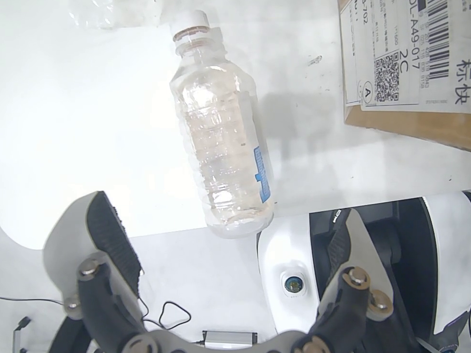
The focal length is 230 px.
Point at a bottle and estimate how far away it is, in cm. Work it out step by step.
Position in the image: (216, 101)
Edge pixels: (194, 11), (249, 234)
Span in pixels = sqrt((249 - 194)**2 + (234 - 11)**2) = 230 px
True span ~ 17.8 cm
Distance = focal length * true span / span in pixels = 230 * 17.8 / 230 = 17.8 cm
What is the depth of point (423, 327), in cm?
63.8
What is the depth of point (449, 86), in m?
0.09
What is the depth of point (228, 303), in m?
1.11
